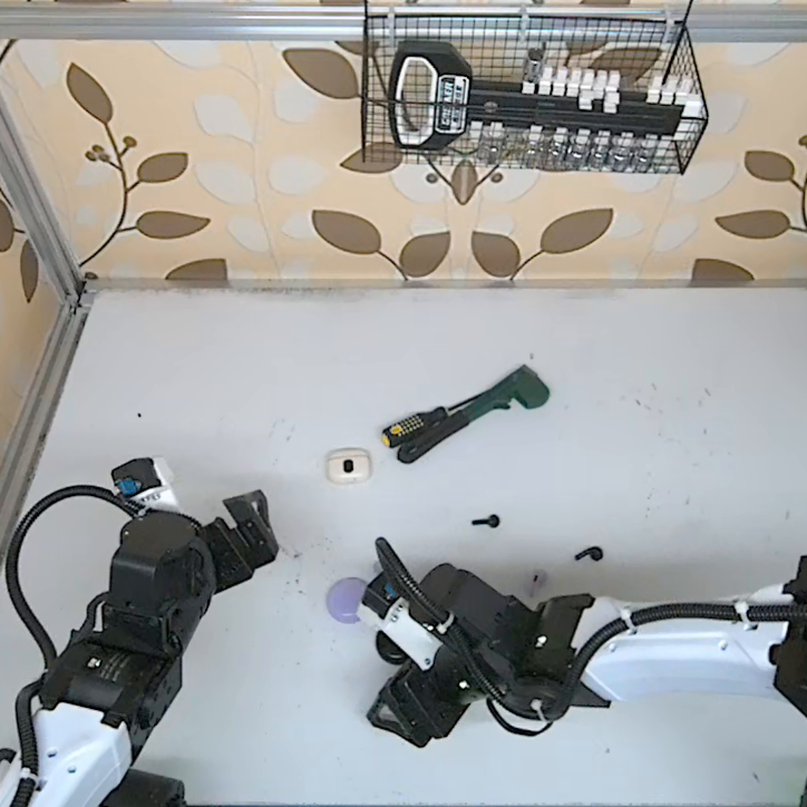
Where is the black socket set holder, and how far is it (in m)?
(435, 96), 0.848 m
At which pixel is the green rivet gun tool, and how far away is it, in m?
(410, 435), 1.032 m
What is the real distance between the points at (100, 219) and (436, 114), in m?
0.571
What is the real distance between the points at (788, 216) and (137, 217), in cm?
93.1
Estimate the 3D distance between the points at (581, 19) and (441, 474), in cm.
55.3
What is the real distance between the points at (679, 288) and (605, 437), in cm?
32.3
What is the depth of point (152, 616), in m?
0.616
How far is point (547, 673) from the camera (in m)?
0.628
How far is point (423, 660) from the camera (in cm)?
75.5
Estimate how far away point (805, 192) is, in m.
1.136
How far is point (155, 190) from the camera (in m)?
1.130
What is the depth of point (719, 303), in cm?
121.0
